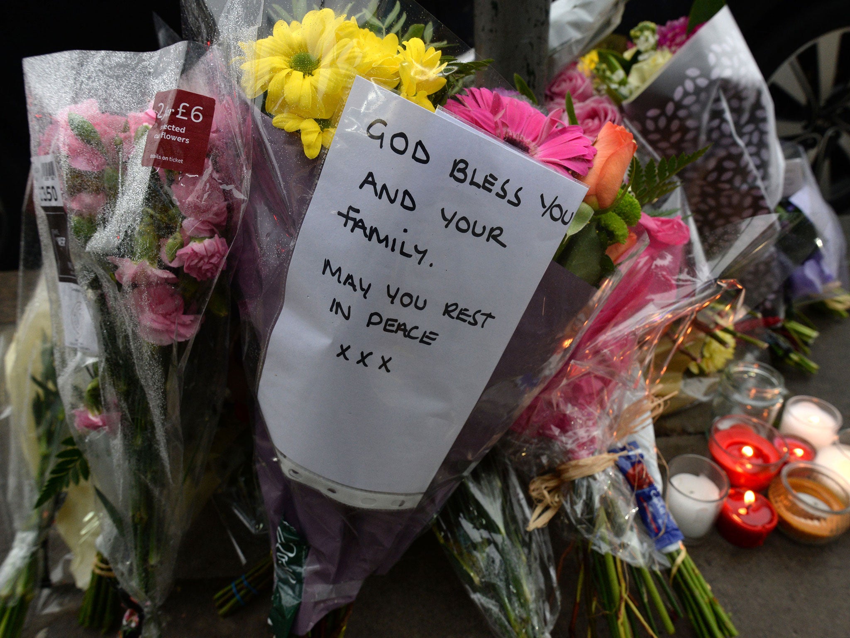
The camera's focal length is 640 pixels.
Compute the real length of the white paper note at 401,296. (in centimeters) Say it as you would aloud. Twenty-six centimetres
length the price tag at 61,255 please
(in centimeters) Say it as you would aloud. Seventeen centimetres
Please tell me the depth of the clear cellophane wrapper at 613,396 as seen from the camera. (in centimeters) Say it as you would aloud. Fifty-eight centimetres
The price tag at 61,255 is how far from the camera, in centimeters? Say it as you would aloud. Fifty-four centimetres
